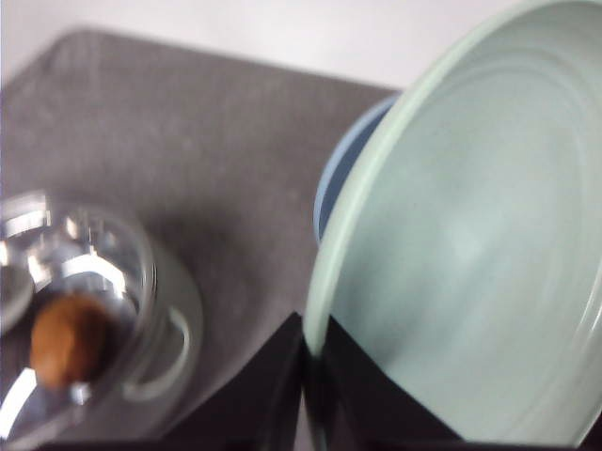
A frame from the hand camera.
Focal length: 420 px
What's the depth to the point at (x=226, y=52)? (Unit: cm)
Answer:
Looks like 74.7 centimeters.
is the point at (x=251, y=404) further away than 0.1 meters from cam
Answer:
no
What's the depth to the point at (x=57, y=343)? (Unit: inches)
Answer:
That's 14.9 inches.
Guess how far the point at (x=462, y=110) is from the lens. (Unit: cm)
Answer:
I'd say 13.9 centimeters.
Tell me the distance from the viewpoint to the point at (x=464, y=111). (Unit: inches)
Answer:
The camera is 5.5 inches from the point at (x=464, y=111).
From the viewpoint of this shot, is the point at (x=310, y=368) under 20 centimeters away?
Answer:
yes
